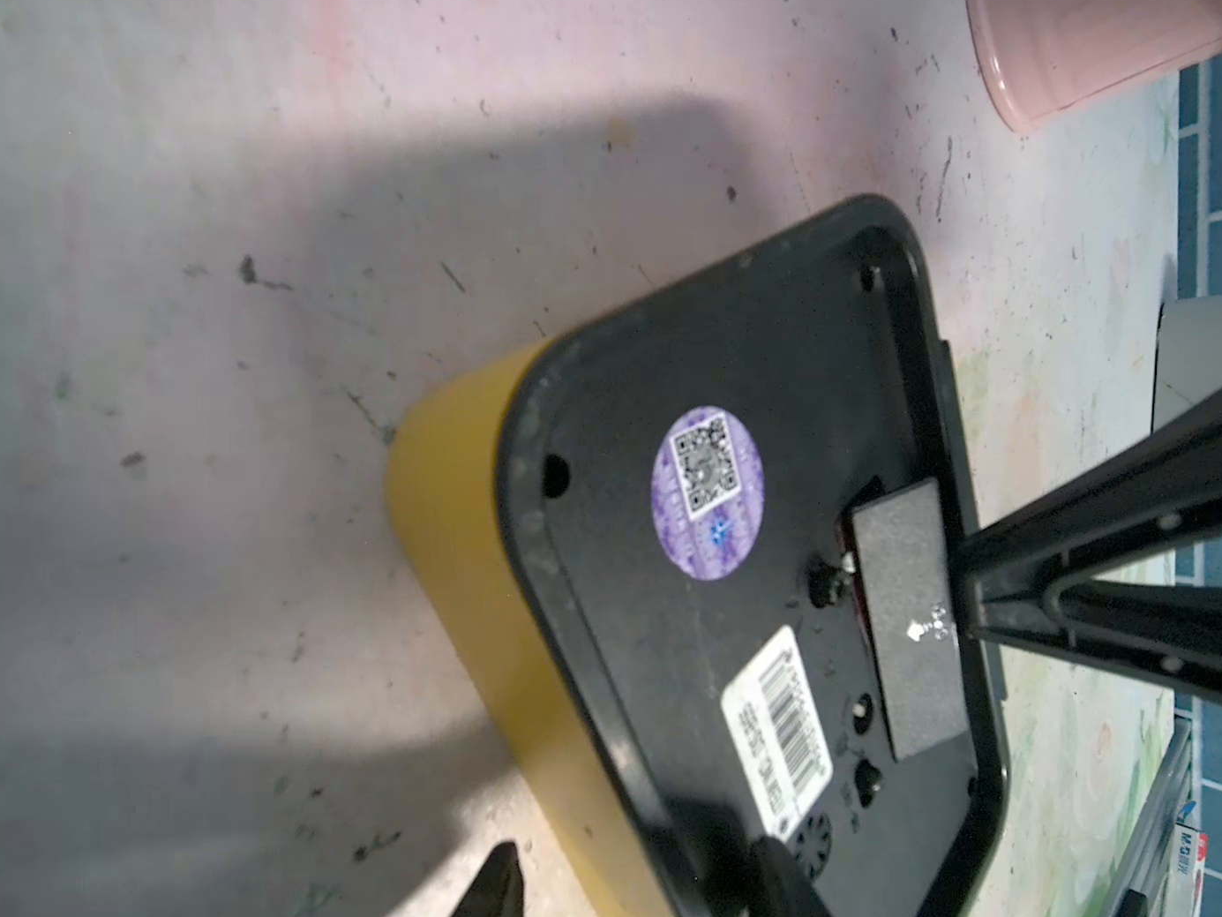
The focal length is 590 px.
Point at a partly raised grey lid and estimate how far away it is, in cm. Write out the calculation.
Position in the image: (902, 621)
Edge pixels: (893, 492), (926, 749)
Size in the image = sqrt((926 - 893)**2 + (749 - 492)**2) = 259 px
Actual size ~ 5.2 cm
Depth = focal length * actual size / size in the image = 590 * 5.2 / 259 = 11.8 cm
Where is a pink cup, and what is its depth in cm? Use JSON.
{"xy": [1136, 26], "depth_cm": 18.5}
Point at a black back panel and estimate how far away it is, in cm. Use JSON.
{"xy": [678, 541], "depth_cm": 8.4}
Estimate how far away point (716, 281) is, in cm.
8.4
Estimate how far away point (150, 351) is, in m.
0.071
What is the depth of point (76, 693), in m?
0.068
